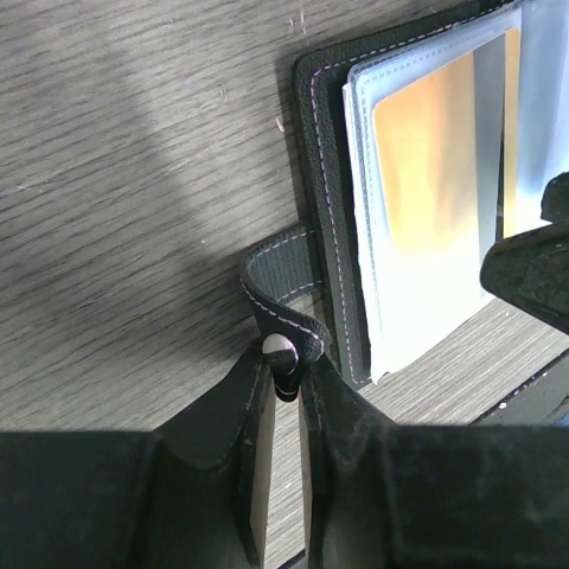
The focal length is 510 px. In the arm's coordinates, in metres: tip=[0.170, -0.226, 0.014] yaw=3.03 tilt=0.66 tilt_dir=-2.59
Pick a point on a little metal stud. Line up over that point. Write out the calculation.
Little metal stud: at (280, 351)
Where the gripper would land: (274, 341)
Error right in the image ≈ -0.011 m
Error up in the image ≈ 0.014 m
Image right, in the arm's axes = (cos(yaw), sin(yaw)) = (cos(3.03), sin(3.03)) = (-0.994, 0.111)
Image up, in the arm's axes = (-sin(yaw), cos(yaw)) = (-0.111, -0.994)
Move = error right * image right + error up * image up = -0.011 * (-0.994, 0.111) + 0.014 * (-0.111, -0.994) = (0.009, -0.015) m
Target = tip + move = (0.170, -0.226) + (0.009, -0.015) = (0.179, -0.241) m
Length of the move = sqrt(0.009^2 + (-0.015)^2) = 0.017 m
Lined up to begin with (within 0.02 m)? 0.017 < 0.02, so yes
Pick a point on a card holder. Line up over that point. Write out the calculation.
Card holder: at (324, 142)
Where the gripper would land: (274, 341)
Error right in the image ≈ 0.009 m
Error up in the image ≈ 0.059 m
Image right, in the arm's axes = (cos(yaw), sin(yaw)) = (cos(3.03), sin(3.03)) = (-0.994, 0.111)
Image up, in the arm's axes = (-sin(yaw), cos(yaw)) = (-0.111, -0.994)
Move = error right * image right + error up * image up = 0.009 * (-0.994, 0.111) + 0.059 * (-0.111, -0.994) = (-0.015, -0.058) m
Target = tip + move = (0.170, -0.226) + (-0.015, -0.058) = (0.155, -0.284) m
Length of the move = sqrt((-0.015)^2 + (-0.058)^2) = 0.060 m
Lined up to begin with (within 0.02 m)? 0.060 >= 0.02, so no
